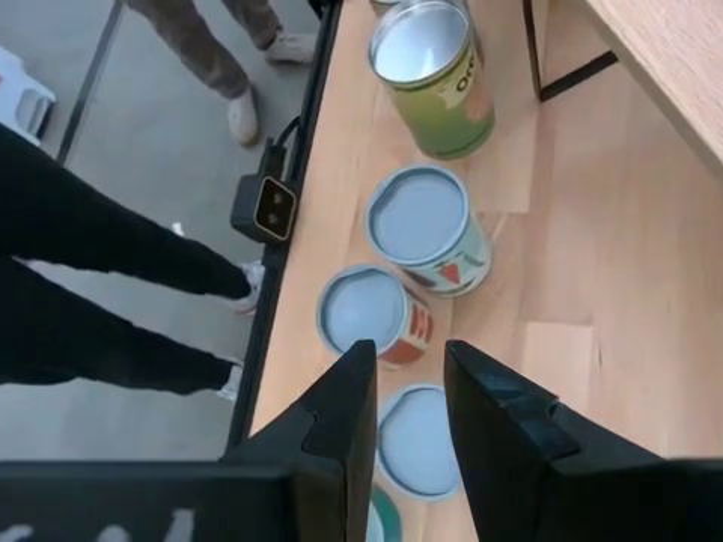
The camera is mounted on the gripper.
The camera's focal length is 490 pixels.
What width must the gripper clear to close on the can @ (425, 234)? Roughly is fine. 6 centimeters
What's the distance from my viewpoint to the blue-grey lid @ (362, 307)? Roughly is fine. 32 centimeters
